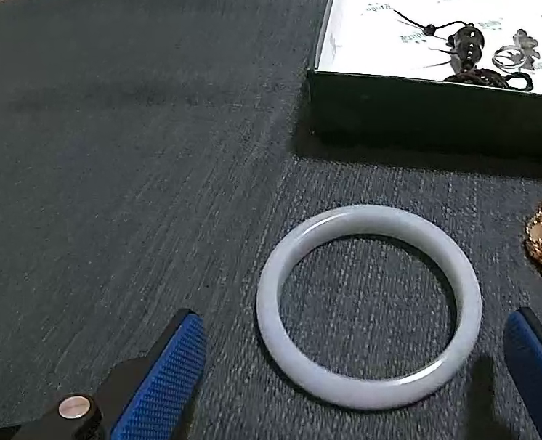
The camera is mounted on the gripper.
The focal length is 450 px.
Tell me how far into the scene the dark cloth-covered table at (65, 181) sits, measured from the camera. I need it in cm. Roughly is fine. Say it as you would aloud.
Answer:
eighteen centimetres
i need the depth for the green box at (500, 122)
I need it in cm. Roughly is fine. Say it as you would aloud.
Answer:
fifteen centimetres
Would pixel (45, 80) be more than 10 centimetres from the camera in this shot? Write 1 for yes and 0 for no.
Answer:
1
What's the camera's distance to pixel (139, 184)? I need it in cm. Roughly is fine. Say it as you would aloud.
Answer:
eighteen centimetres
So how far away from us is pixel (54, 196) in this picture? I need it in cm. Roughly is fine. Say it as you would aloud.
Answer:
eighteen centimetres
